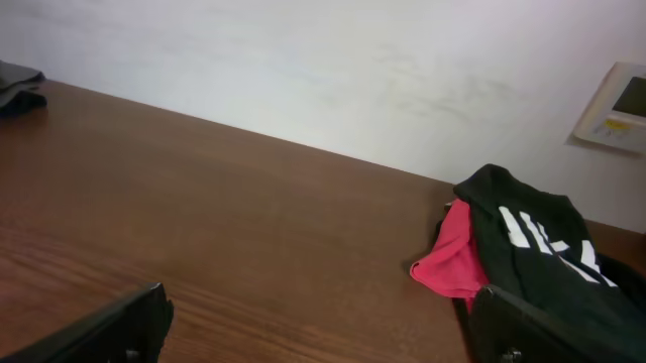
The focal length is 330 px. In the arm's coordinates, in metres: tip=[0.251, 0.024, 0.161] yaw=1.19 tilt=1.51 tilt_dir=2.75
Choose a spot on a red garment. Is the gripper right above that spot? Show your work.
Red garment: at (449, 271)
Spot straight below the gripper: below the picture
Error right in the picture ≈ 0.180 m
Error up in the picture ≈ 0.210 m
Picture right, in the arm's axes = (cos(yaw), sin(yaw)) = (cos(1.19), sin(1.19)) = (0.372, 0.928)
Picture up, in the arm's axes = (-sin(yaw), cos(yaw)) = (-0.928, 0.372)
Move = error right * picture right + error up * picture up = 0.180 * (0.372, 0.928) + 0.210 * (-0.928, 0.372) = (-0.128, 0.245) m
Target = tip + move = (0.251, 0.024) + (-0.128, 0.245) = (0.123, 0.269) m
Length of the move = sqrt((-0.128)^2 + 0.245^2) = 0.276 m
Lined up (within 0.02 m)? 0.276 >= 0.02, so no
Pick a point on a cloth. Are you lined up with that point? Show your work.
Cloth: at (539, 261)
Spot straight below the gripper: below the picture
Error right in the picture ≈ 0.272 m
Error up in the picture ≈ 0.210 m
Picture right, in the arm's axes = (cos(yaw), sin(yaw)) = (cos(1.19), sin(1.19)) = (0.372, 0.928)
Picture up, in the arm's axes = (-sin(yaw), cos(yaw)) = (-0.928, 0.372)
Move = error right * picture right + error up * picture up = 0.272 * (0.372, 0.928) + 0.210 * (-0.928, 0.372) = (-0.094, 0.331) m
Target = tip + move = (0.251, 0.024) + (-0.094, 0.331) = (0.157, 0.355) m
Length of the move = sqrt((-0.094)^2 + 0.331^2) = 0.344 m
Lined up (within 0.02 m)? 0.344 >= 0.02, so no
